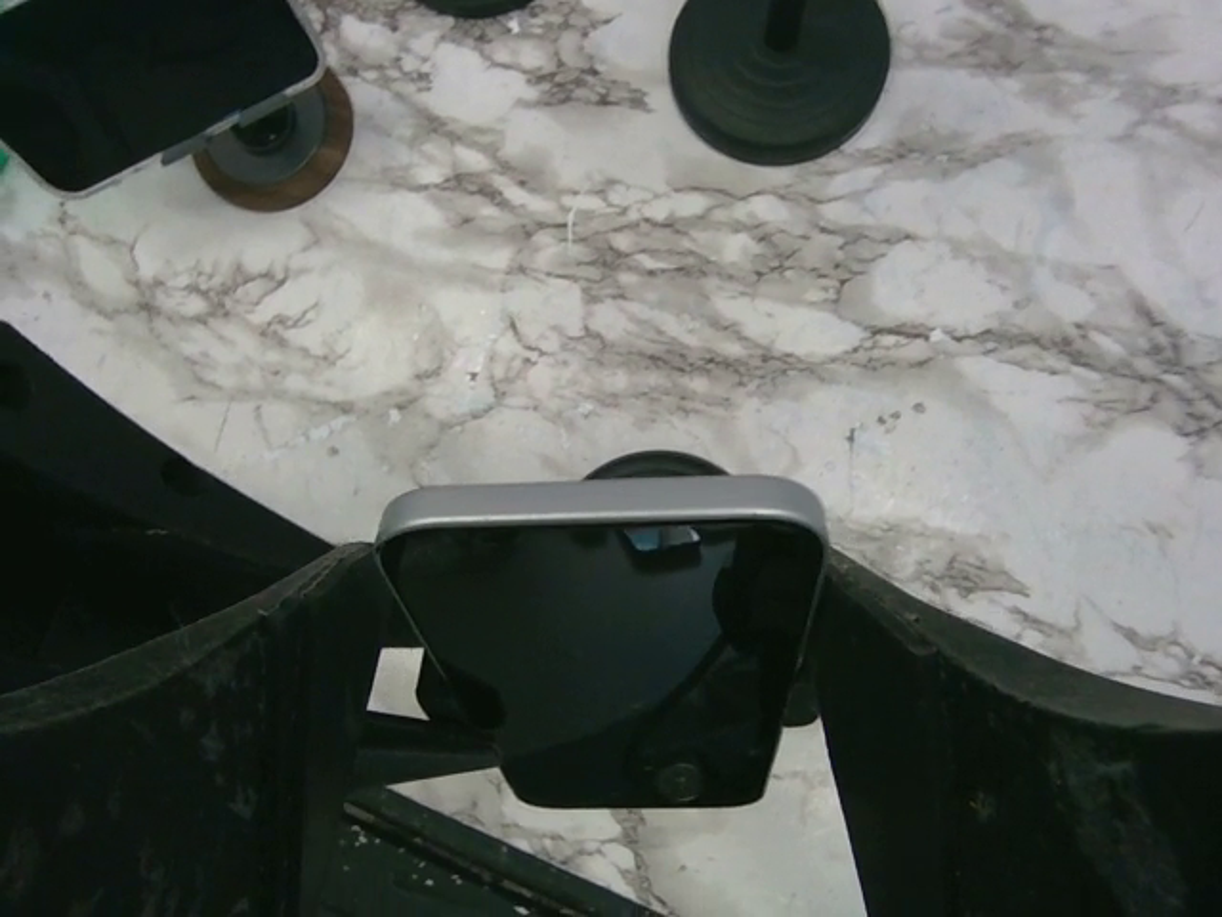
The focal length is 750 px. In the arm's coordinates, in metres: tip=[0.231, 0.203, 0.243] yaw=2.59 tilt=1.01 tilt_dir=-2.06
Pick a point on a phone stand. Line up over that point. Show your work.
Phone stand: pixel (778, 81)
Where the gripper would land: (587, 562)
Gap right in the picture ≈ 0.066 m
Gap up in the picture ≈ 0.238 m
Picture right, in the arm's axes = (cos(yaw), sin(yaw)) = (cos(2.59), sin(2.59)) = (-0.852, 0.524)
Picture up, in the arm's axes = (-sin(yaw), cos(yaw)) = (-0.524, -0.852)
Move = gap right × picture right + gap up × picture up = 0.066 × (-0.852, 0.524) + 0.238 × (-0.524, -0.852) = (-0.181, -0.168) m
Goal = tip + move = (0.231, 0.203) + (-0.181, -0.168) = (0.050, 0.035) m
Length of the move = √((-0.181)² + (-0.168)²) = 0.247 m
Lined up already (within 0.02 m)? 0.247 ≥ 0.02, so no
